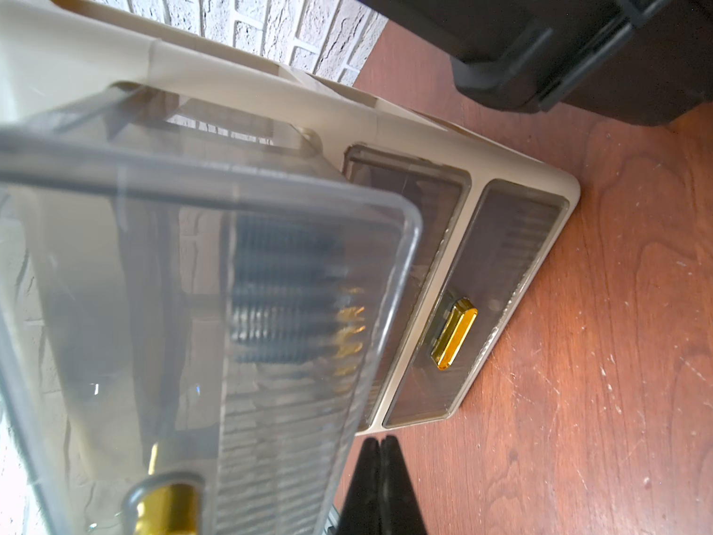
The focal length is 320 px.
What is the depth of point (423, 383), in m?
0.228
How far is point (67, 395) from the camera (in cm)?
6.8
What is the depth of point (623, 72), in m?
0.105
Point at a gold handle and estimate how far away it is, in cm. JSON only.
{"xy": [462, 314], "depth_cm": 19.1}
